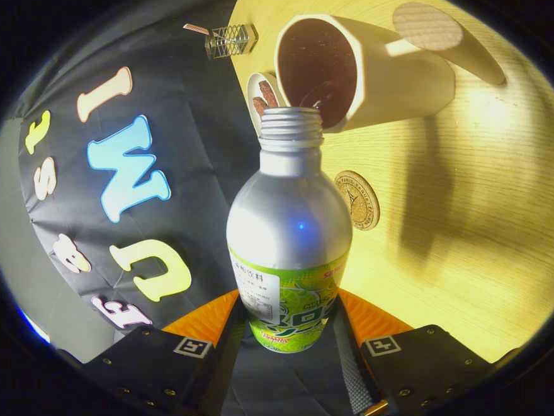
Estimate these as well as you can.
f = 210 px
The cup near (359, 73) appears at a camera distance of 55 mm.
The bottle near (288, 227) appears at a camera distance of 78 mm.
The surface at (347, 220) appears at a camera distance of 91 mm.
The round cork coaster near (359, 199) appears at a camera distance of 274 mm.
The surface at (128, 234) appears at a camera distance of 606 mm.
The surface at (256, 266) appears at a camera distance of 84 mm.
